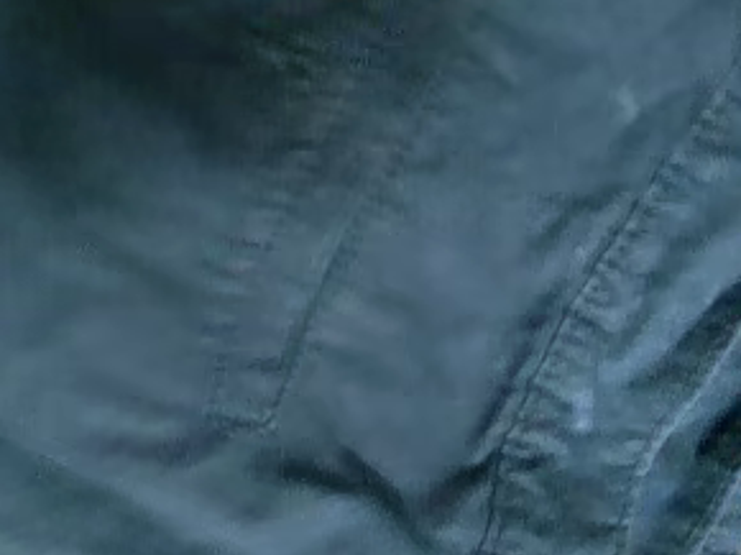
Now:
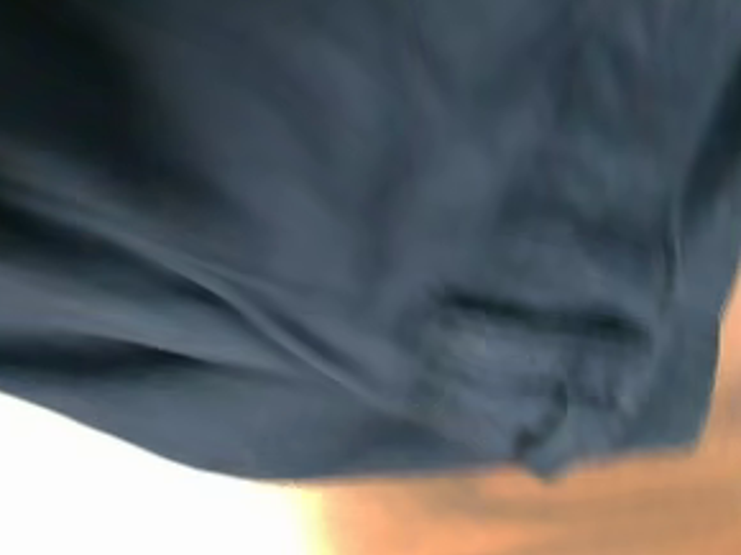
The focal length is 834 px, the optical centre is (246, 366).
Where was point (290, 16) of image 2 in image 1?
[319, 415]
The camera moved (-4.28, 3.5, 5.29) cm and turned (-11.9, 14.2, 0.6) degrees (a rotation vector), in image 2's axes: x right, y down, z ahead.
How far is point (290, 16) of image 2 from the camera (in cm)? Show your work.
In image 1: (319, 415)
Lens distortion: small
Without the rotation = (319, 415) rotated by (11.9, -14.2, -0.6) degrees = (109, 240)
Shift in y = 240 - 16 = 224 px
Pixels from centre = 240 - 366 = -126 px
Depth = (focal length * move down - pixels from centre * move ahead) / shift = (834 * 3.5 - (-126) * 5.29) / 224 = (2919 - (-666.54)) / 224 = 3585.54 / 224 = 16.0 cm
